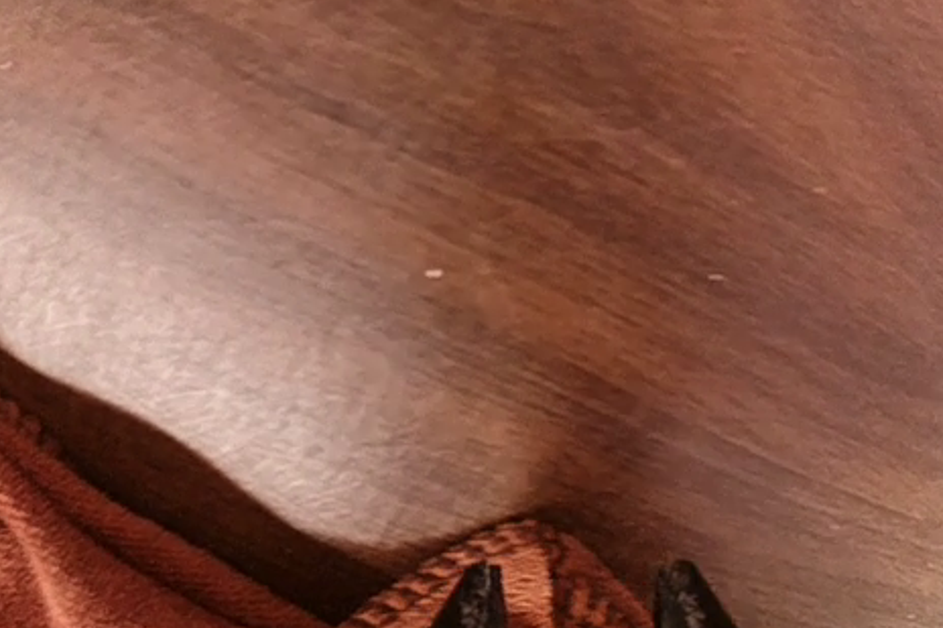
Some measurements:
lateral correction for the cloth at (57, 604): left
